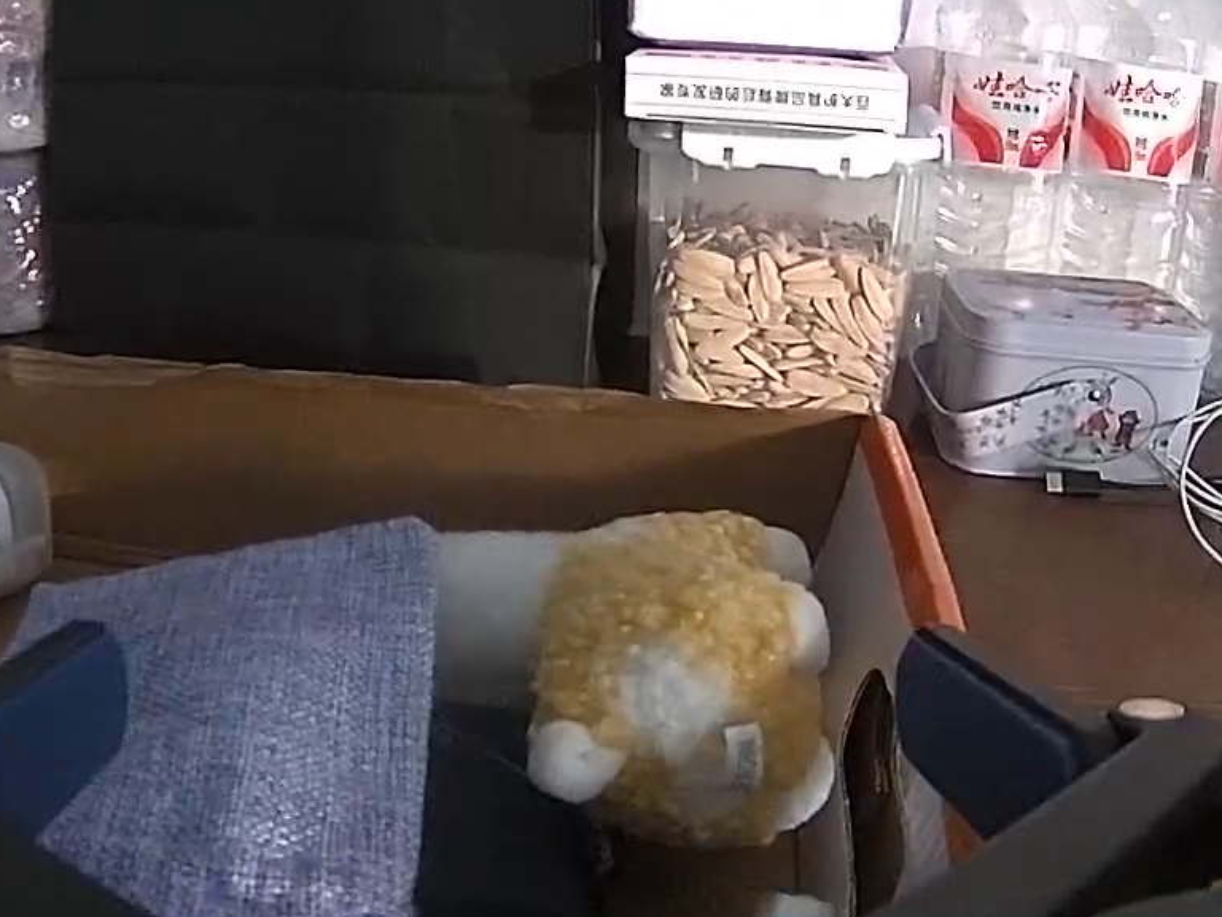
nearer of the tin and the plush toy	plush toy
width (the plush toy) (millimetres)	52
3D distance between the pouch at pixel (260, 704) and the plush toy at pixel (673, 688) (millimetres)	72
